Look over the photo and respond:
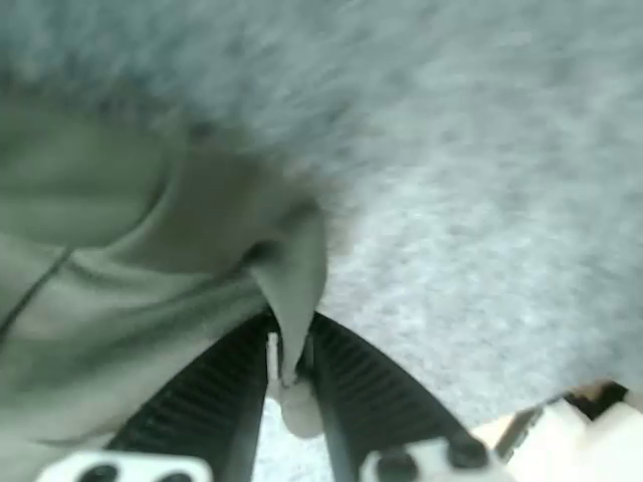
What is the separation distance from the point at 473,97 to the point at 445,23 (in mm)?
20

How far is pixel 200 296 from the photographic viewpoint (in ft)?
0.39

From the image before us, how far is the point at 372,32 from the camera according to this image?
0.323ft

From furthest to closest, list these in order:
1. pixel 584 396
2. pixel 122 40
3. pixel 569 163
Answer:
pixel 584 396, pixel 569 163, pixel 122 40

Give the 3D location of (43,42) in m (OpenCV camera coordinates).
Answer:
(-0.051, -0.037, 0.084)

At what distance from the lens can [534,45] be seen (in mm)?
110

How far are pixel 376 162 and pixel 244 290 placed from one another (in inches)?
1.92

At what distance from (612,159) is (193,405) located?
0.13 m

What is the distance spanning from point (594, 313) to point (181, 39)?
0.17m

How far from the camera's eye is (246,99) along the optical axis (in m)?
0.10

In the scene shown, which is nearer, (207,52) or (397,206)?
(207,52)

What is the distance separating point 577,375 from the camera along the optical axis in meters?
0.19

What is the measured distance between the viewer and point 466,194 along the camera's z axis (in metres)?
0.13

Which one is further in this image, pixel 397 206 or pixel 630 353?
pixel 630 353

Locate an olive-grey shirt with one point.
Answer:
(121, 271)

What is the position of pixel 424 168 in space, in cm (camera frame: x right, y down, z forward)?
(2.8, -2.0, 12.1)

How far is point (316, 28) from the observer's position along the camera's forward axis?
95 millimetres

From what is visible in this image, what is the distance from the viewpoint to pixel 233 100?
99 mm
